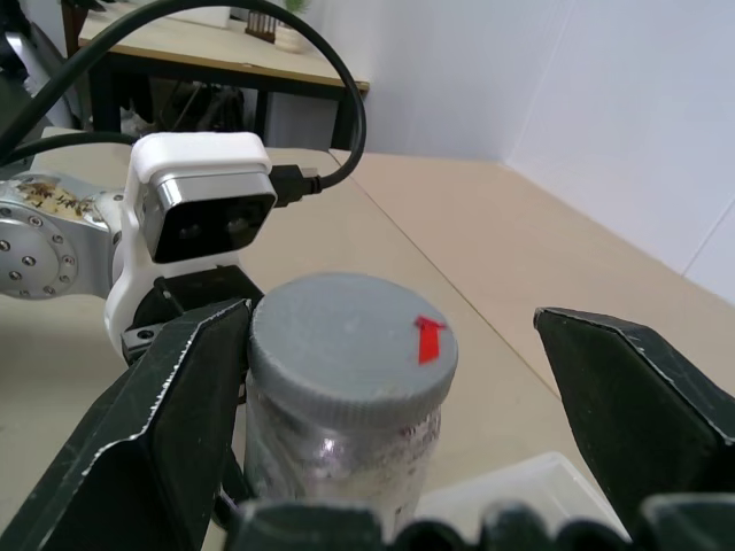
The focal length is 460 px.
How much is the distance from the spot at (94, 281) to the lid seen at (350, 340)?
~0.189 metres
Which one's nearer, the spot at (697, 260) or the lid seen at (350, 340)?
the lid seen at (350, 340)
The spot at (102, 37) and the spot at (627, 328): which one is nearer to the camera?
the spot at (627, 328)
